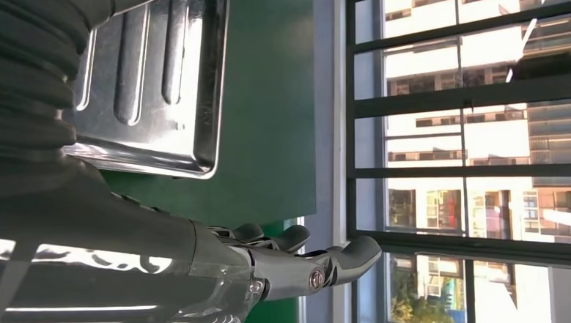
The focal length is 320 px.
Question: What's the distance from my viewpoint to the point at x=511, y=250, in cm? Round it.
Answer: 253 cm

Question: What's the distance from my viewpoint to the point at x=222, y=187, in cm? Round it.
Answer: 49 cm

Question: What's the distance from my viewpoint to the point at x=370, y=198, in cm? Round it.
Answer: 317 cm

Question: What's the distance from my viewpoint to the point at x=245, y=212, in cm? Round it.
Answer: 54 cm

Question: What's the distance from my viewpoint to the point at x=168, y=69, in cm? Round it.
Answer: 30 cm

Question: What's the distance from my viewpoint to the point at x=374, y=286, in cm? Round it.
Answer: 312 cm

